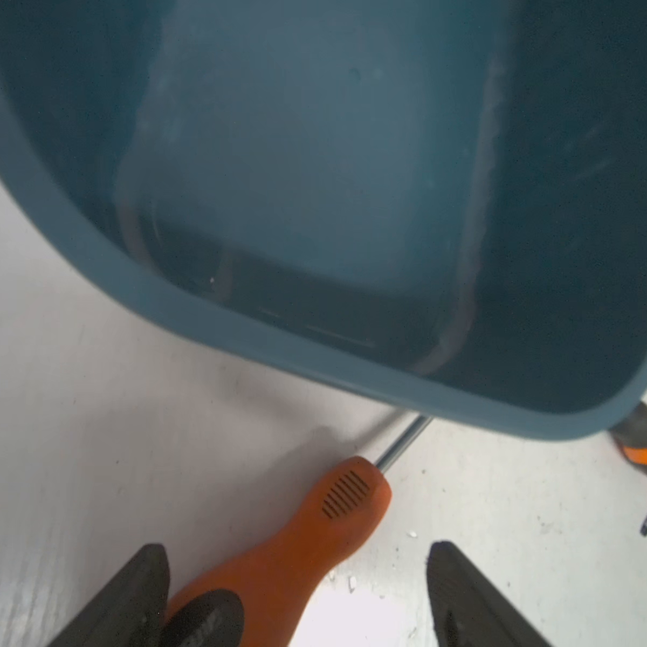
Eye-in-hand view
How far is it from the fingertips to the big orange-handled screwdriver at [273, 576]?
1: 0.7 in
2: 1.3 in
Answer: 1: 0.7 in
